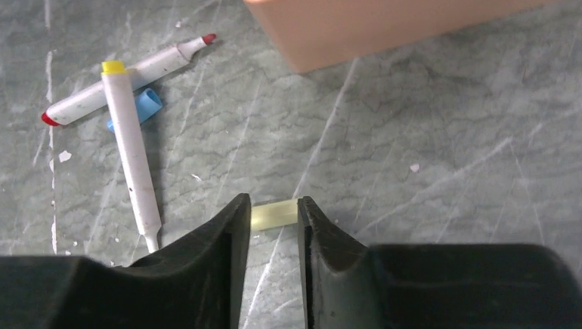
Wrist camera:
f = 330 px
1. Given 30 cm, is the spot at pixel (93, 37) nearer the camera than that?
yes
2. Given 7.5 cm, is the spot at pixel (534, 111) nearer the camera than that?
no
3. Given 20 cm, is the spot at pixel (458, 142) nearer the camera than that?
yes
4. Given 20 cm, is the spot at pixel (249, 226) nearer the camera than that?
yes
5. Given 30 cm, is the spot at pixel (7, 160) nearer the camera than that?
yes
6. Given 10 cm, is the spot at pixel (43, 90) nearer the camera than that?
no
